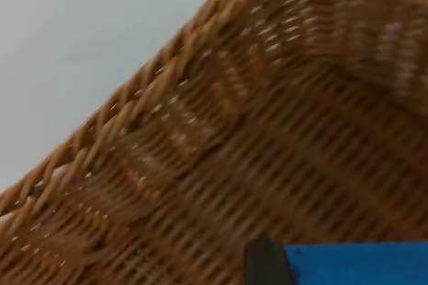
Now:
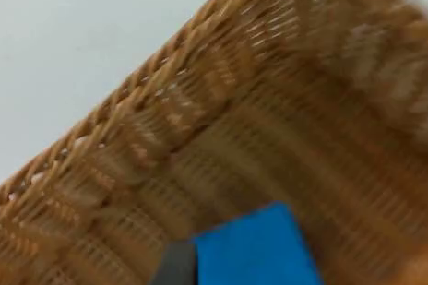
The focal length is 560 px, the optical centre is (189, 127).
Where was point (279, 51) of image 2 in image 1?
[298, 55]
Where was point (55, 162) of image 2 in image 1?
[29, 199]
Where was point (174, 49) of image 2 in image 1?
[172, 56]
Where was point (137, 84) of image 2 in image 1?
[129, 99]
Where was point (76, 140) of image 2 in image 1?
[54, 170]
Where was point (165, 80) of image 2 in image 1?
[163, 93]
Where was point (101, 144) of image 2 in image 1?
[88, 173]
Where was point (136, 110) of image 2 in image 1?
[130, 130]
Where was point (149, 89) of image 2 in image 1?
[144, 104]
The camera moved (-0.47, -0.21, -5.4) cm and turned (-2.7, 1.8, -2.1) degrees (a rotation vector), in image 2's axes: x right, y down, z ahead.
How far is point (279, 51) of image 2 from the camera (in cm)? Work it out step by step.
Match in image 1: (298, 55)
Lens distortion: small
With the camera's turn undone = (298, 55) rotated by (2.7, -1.8, 2.1) degrees = (284, 32)
Disparity in y = 32 - 51 = -19 px
Pixels from centre = 32 - 127 = -95 px
Depth = (focal length * move down - pixels from centre * move ahead) / disparity = (560 * (-0.21) - (-95) * (-5.4)) / (-19) = (-117.6 - 513) / (-19) = -630.6 / (-19) = 33.2 cm
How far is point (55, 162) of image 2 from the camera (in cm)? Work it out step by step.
Match in image 1: (29, 199)
Lens distortion: small
With the camera's turn undone = (29, 199) rotated by (2.7, -1.8, 2.1) degrees = (9, 167)
Disparity in x = 9 - 55 = -46 px
Pixels from centre = 9 - 189 = -180 px
Depth = (focal length * move right - pixels from centre * move ahead) / disparity = (560 * (-0.47) - (-180) * (-5.4)) / (-46) = (-263.2 - 972) / (-46) = -1235.2 / (-46) = 26.9 cm
